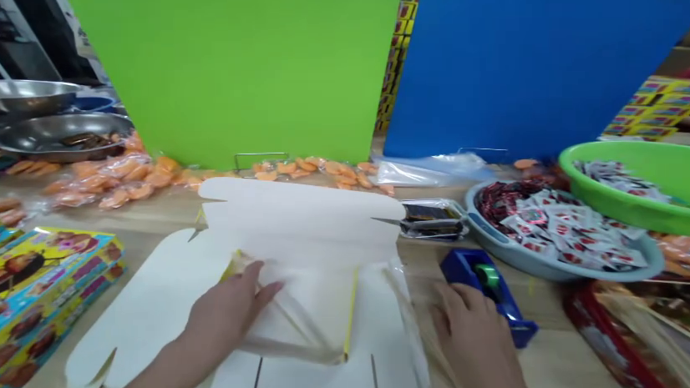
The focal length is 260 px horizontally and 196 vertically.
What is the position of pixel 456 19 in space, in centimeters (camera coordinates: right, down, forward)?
(26.3, -53.3, 53.9)

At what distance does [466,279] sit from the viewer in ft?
1.55

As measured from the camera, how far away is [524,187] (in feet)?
2.14

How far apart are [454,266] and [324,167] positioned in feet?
1.38

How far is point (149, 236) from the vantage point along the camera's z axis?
55.4 cm

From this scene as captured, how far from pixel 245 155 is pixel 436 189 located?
22.15 inches

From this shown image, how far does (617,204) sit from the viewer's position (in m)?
0.53

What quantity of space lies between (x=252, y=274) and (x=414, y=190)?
513 millimetres

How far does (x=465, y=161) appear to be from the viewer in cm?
87.1

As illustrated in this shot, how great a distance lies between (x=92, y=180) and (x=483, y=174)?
1055 mm

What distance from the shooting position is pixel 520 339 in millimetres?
404

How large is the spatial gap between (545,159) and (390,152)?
48.0 cm

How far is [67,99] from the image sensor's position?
0.77m

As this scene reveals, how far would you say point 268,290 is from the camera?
371mm

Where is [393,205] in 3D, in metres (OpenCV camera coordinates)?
(0.059, 0.016, 0.337)

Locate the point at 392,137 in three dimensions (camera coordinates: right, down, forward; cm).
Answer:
(14.7, -23.1, 78.9)

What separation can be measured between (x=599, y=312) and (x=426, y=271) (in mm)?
223

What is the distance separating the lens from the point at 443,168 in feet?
2.67
